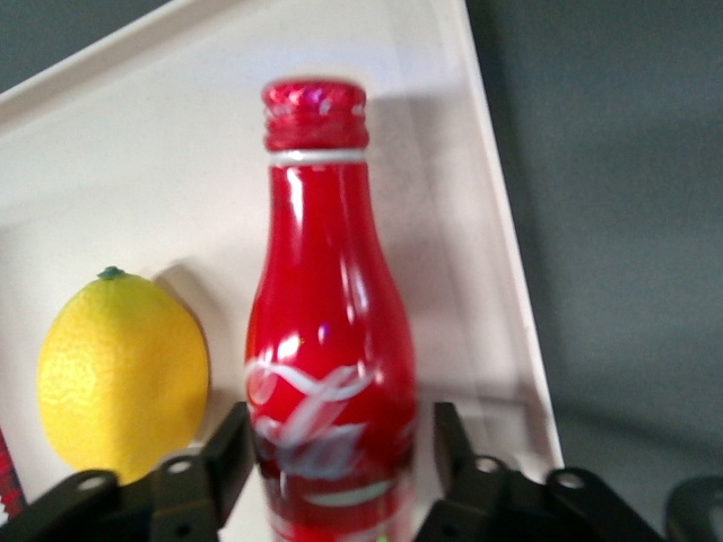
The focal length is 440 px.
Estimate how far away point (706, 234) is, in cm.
12.1
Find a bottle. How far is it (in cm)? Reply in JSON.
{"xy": [328, 351], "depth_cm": 11.6}
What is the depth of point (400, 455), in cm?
13.0
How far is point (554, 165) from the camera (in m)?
0.129
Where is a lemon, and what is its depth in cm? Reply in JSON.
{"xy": [122, 378], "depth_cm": 14.5}
